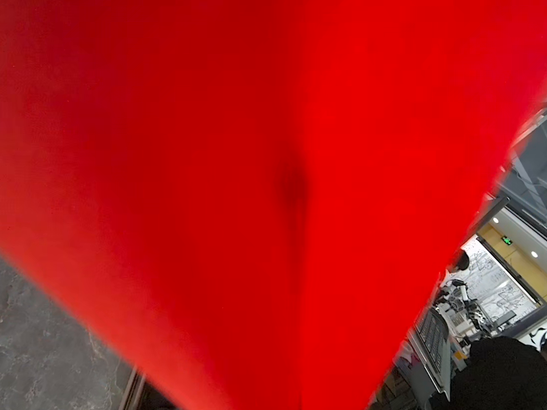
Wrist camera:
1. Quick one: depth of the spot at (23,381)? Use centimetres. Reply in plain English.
The distance between the lens and the spot at (23,381) is 49.2 cm.
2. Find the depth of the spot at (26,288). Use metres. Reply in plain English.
The z-distance from the camera to the spot at (26,288) is 0.573 m.
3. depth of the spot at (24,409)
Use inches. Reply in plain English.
The distance from the camera to the spot at (24,409) is 18.7 in.
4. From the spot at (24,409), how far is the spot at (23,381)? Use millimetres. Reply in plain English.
The estimated distance from the spot at (23,381) to the spot at (24,409) is 34 mm.
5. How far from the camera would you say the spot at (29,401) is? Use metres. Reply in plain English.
From where the picture was taken, the spot at (29,401) is about 0.485 m away.
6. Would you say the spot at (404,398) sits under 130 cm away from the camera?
no
